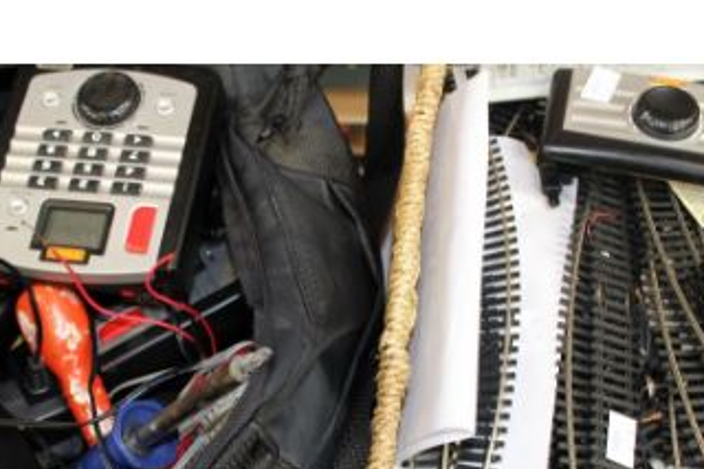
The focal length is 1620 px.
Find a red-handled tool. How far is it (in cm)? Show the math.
Position in the image: (64, 351)
Edge pixels: (36, 282), (97, 441)
Apparent size = √((97 - 36)² + (441 - 282)²) = 170 px
Physical size ≈ 11.4 cm
Depth = focal length · physical size / apparent size = 1620 · 11.4 / 170 = 108.6 cm
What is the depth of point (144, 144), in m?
1.112
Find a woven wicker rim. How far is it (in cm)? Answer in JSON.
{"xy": [383, 430], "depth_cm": 101.2}
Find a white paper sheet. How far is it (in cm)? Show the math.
Position in the image: (449, 276)
Edge pixels: (427, 448), (467, 82)
Apparent size = √((467 - 427)² + (448 - 82)²) = 368 px
Physical size ≈ 23.9 cm
Depth = focal length · physical size / apparent size = 1620 · 23.9 / 368 = 105.2 cm
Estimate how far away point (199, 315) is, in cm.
110.9
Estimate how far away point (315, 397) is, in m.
1.032
